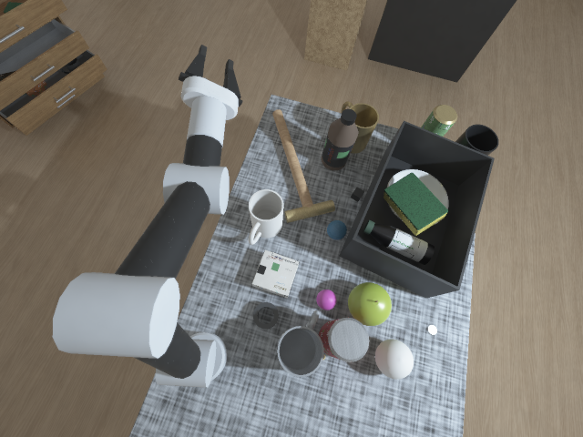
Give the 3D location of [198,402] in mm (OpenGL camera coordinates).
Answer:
(-167, -330, -531)

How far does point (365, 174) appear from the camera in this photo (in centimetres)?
72.4

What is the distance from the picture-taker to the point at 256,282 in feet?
1.920

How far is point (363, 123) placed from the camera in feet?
2.395

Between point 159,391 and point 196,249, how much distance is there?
0.943 meters

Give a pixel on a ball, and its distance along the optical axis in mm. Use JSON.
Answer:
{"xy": [326, 299], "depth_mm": 571}

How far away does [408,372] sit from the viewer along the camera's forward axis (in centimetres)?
51.9

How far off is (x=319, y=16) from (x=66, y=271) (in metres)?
1.836

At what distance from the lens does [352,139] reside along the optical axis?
0.619 metres

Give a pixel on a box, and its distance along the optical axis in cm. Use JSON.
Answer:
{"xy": [275, 273], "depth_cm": 59.4}

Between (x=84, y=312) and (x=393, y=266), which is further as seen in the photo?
(x=393, y=266)

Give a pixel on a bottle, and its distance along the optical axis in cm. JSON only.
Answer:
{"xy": [400, 242], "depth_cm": 61.5}

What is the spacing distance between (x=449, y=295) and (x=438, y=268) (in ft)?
0.212

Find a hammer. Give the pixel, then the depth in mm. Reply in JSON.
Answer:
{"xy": [299, 178], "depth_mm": 680}

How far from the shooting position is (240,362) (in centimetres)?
55.9

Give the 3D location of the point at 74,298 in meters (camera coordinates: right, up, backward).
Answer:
(-0.163, -0.060, -0.224)

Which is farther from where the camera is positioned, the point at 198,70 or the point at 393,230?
the point at 393,230

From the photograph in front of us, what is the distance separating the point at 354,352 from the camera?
46.3 centimetres

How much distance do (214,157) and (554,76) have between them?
2623 millimetres

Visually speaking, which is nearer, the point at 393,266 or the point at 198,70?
the point at 198,70

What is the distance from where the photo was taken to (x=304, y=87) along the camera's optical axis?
72.79 inches
